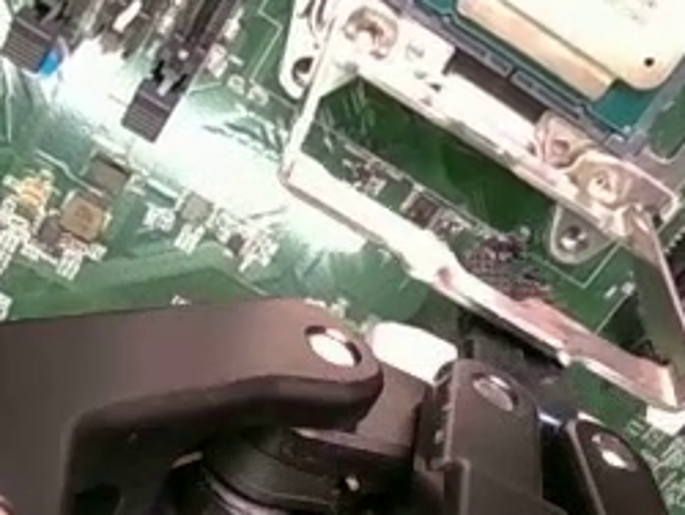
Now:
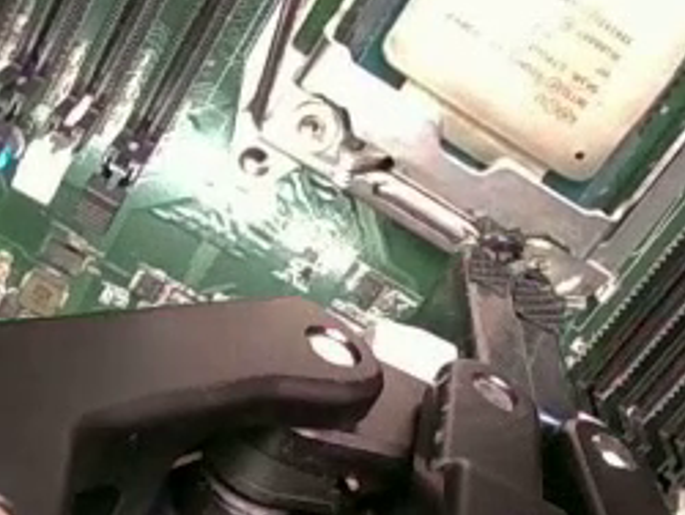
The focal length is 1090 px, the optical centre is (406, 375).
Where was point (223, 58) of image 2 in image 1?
out of view
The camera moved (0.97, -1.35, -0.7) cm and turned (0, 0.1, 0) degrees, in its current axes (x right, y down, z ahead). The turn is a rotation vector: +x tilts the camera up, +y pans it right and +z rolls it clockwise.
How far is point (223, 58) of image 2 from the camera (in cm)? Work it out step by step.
Same point in image 1: out of view, so can't triangulate
Estimated depth: about 18.0 cm
